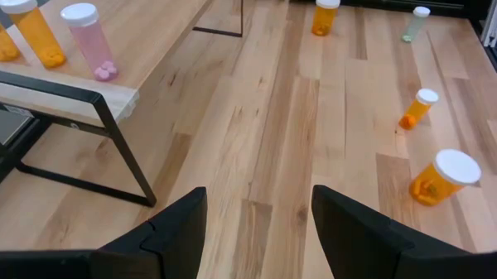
(1) quick check: the small pink bottle seen at column 79, row 15 left or right of the tool tip
Solution: Left
(2) do i go right to grab the small orange bottle seen at column 427, row 98?
Solution: Yes
(3) Along the tool's up/down axis, how far is the small pink bottle seen at column 79, row 15 from the gripper's pointing line?
Solution: Up: 3.3 inches
